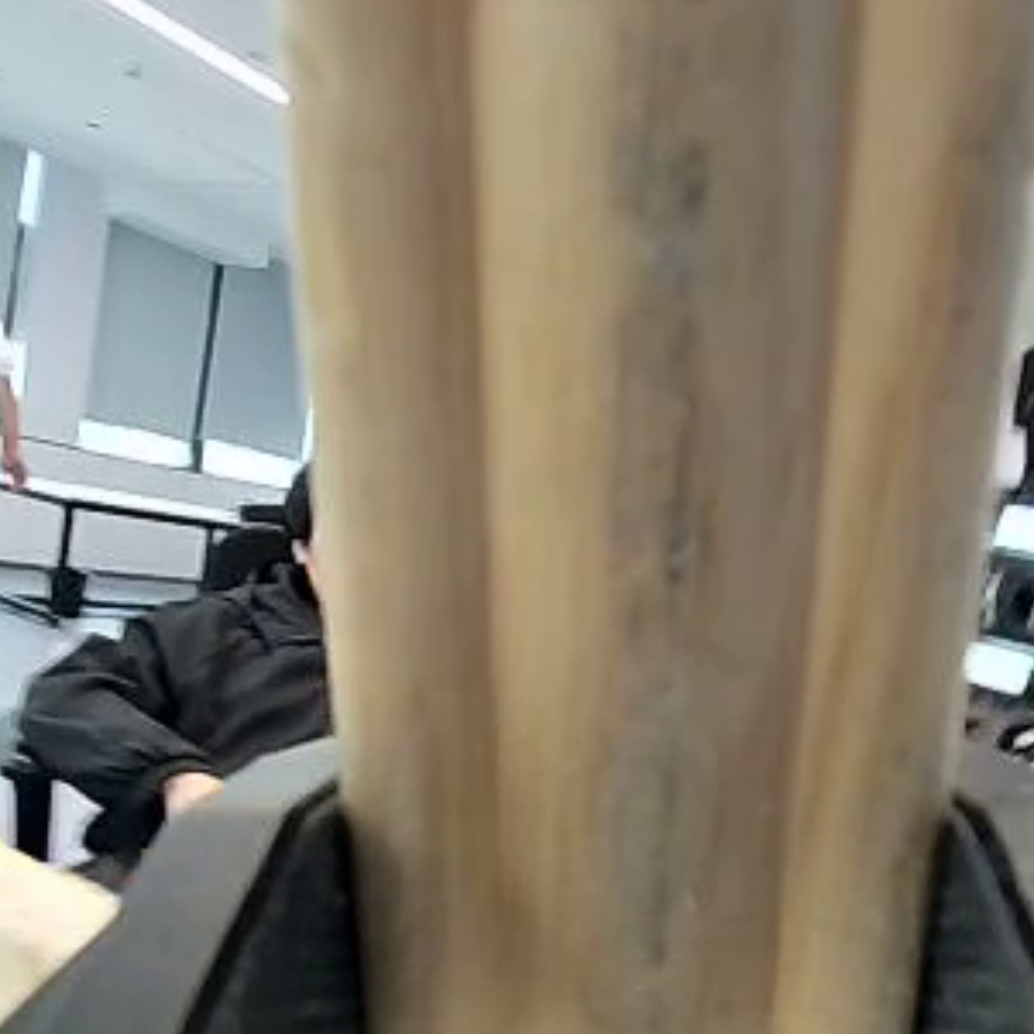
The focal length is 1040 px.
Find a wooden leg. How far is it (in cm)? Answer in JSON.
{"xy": [668, 159], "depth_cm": 5.8}
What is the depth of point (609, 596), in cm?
6.7
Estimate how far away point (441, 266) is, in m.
0.064
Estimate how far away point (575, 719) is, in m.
0.069
